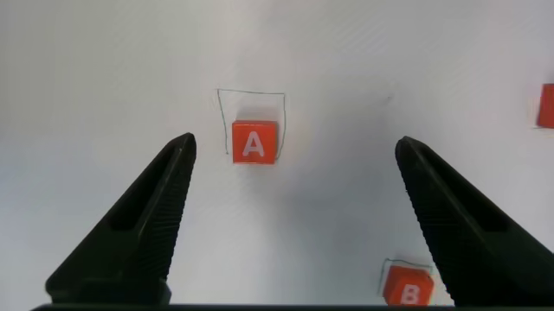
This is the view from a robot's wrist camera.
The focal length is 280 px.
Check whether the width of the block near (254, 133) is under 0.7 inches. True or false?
false

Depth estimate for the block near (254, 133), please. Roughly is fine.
8 inches

